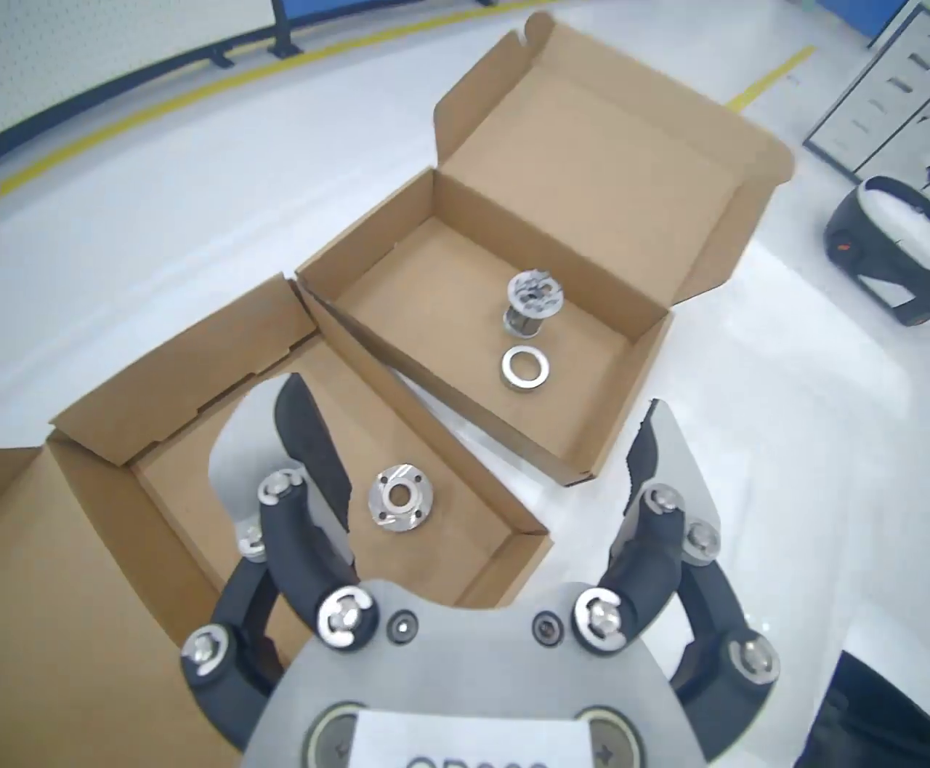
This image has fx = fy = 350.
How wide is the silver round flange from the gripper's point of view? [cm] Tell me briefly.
Around 5.8 cm across.

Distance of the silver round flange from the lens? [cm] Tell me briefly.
Around 30.8 cm.

